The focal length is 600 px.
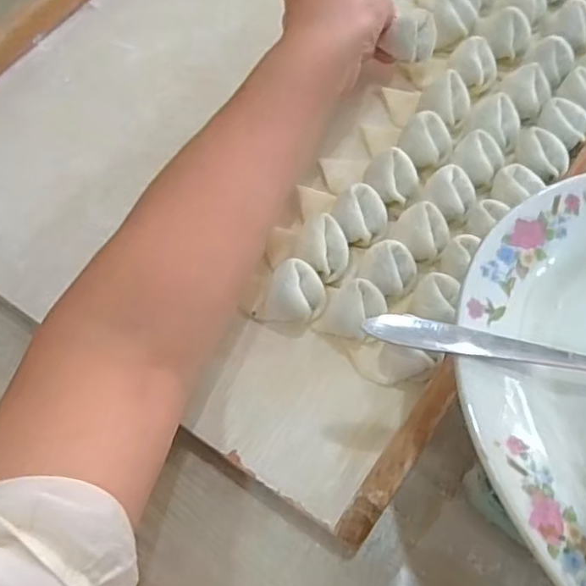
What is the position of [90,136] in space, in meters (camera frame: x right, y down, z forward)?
(-0.135, -0.101, 0.418)

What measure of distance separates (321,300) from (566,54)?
0.797ft

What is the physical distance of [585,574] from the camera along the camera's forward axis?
0.205 metres

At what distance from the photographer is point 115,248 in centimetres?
26.1

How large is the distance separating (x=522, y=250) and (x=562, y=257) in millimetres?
22

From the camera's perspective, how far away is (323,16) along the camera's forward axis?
0.346m

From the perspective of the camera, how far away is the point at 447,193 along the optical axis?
360 millimetres

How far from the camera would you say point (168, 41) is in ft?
1.512

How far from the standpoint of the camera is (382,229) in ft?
1.185

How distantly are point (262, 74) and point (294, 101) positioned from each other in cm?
2.1

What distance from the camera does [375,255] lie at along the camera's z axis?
0.337 meters

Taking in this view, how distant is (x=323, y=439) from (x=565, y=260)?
0.150 meters

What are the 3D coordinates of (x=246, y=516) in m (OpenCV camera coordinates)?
(-0.025, 0.124, 0.317)

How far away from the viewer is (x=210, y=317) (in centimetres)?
27.8

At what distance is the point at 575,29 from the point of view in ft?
1.404

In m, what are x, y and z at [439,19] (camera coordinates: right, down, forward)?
(0.102, -0.184, 0.433)

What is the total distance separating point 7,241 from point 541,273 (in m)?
0.307

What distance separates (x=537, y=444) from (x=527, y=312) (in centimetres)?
6.1
